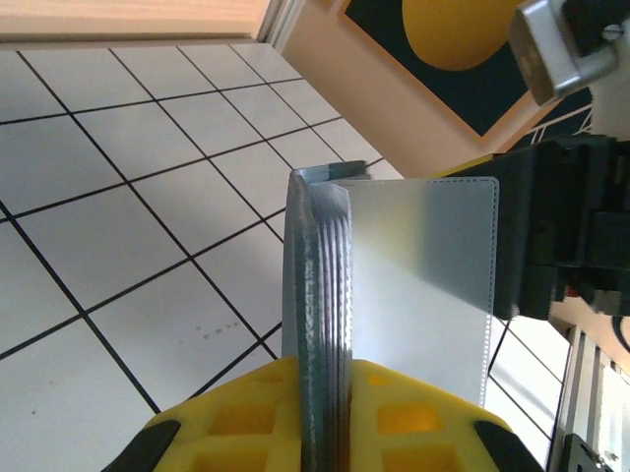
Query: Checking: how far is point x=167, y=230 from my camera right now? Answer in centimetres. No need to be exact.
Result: 37 centimetres
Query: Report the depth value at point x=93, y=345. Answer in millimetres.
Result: 279 millimetres
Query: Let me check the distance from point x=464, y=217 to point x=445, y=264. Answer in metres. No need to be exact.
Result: 0.02 metres
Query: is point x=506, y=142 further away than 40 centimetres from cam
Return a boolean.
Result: True
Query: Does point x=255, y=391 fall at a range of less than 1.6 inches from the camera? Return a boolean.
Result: False
